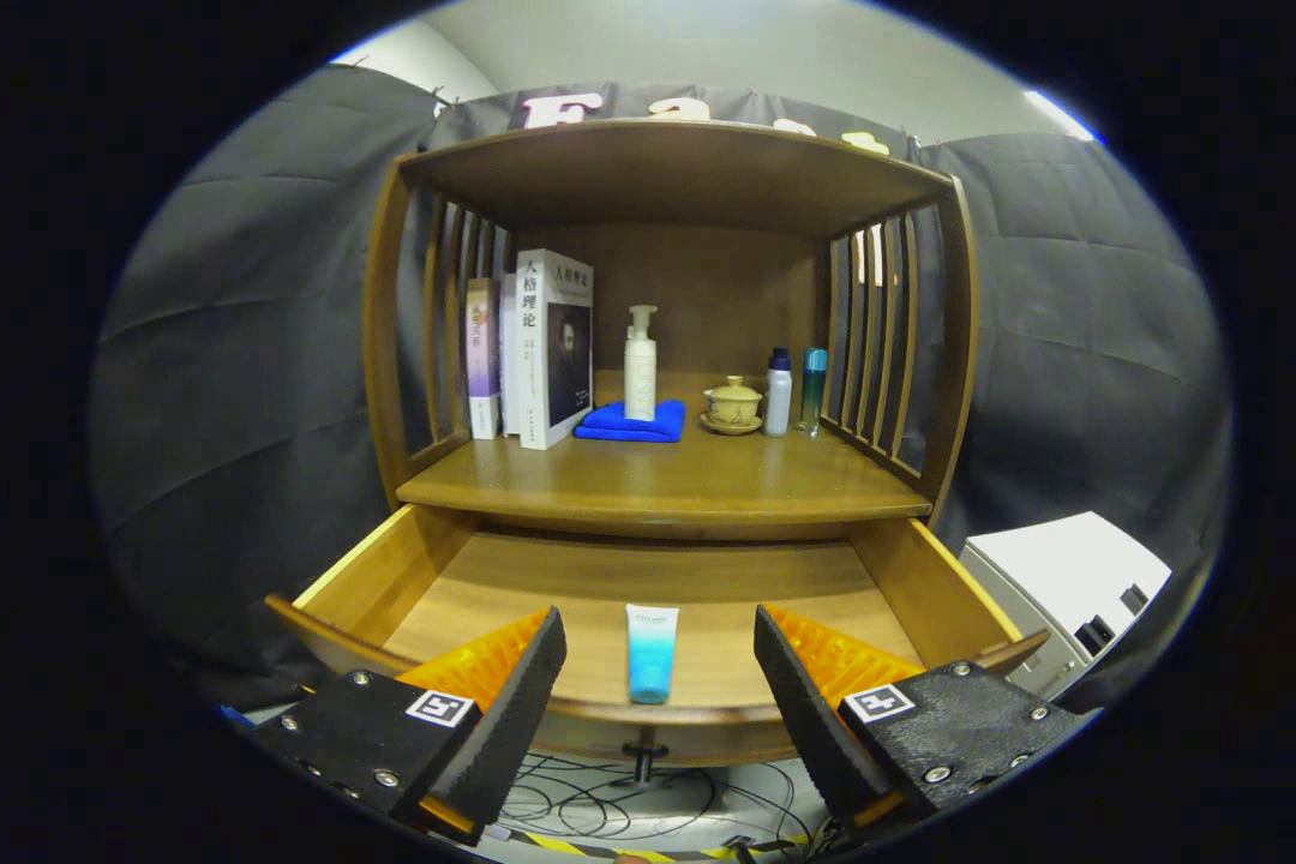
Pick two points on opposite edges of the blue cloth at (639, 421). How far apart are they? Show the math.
Real span ≈ 13.1 cm
Edges: (582, 421), (683, 421)
Span in the image = 683 - 582 = 101 px
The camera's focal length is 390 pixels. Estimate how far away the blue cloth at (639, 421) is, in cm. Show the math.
Depth = focal length · real span / span in the image = 390 · 13.1 / 101 = 50.6 cm
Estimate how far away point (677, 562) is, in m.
0.417
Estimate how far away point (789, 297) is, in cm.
57.3
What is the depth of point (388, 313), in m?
0.278
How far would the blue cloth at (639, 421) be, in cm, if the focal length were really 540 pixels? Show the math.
Depth = focal length · real span / span in the image = 540 · 13.1 / 101 = 70.0 cm
